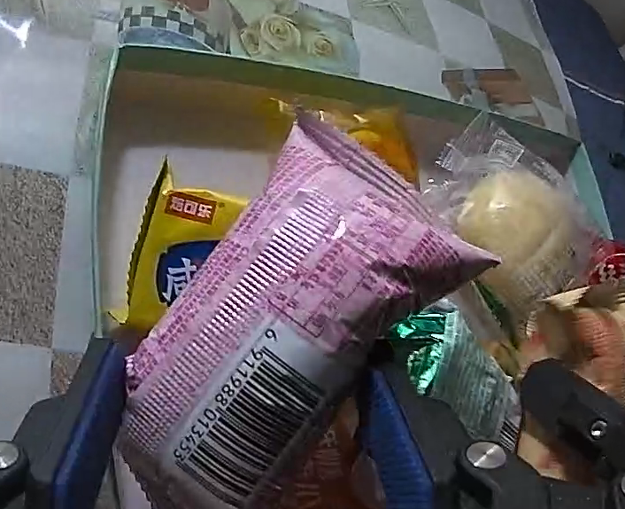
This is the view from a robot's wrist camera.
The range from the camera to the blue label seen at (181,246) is 15.9 cm.
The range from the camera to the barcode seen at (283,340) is 10.6 cm.
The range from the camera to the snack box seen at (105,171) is 18.2 cm.
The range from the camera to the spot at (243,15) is 24.2 cm.
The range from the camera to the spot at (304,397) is 10.5 cm.
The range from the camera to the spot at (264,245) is 11.5 cm.
